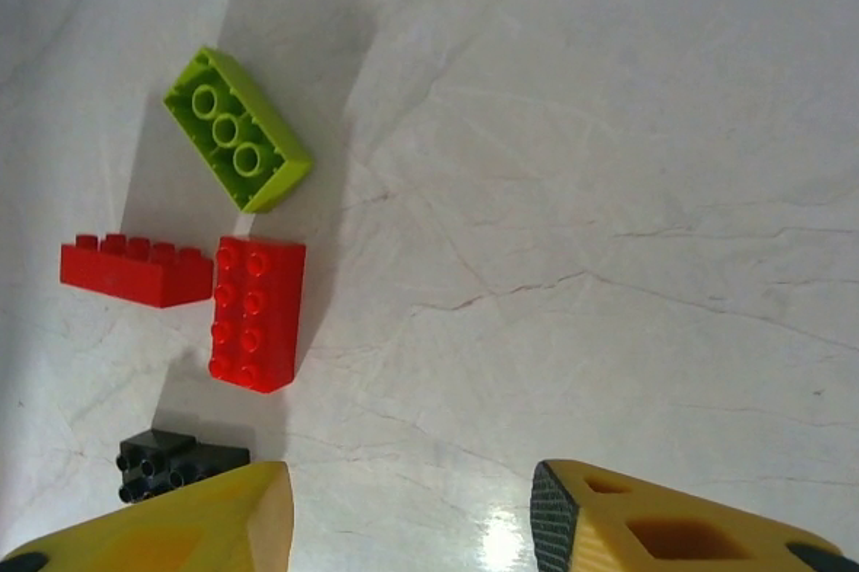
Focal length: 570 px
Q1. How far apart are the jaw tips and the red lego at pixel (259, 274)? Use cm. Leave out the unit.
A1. 15.4

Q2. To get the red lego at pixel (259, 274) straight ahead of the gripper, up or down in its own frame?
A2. down

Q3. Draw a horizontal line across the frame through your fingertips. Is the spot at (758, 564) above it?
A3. no

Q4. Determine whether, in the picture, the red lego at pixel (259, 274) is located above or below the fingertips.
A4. above

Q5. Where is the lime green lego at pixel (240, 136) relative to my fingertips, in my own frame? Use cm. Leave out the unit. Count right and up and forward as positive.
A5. -6.8, 2.2, 16.5

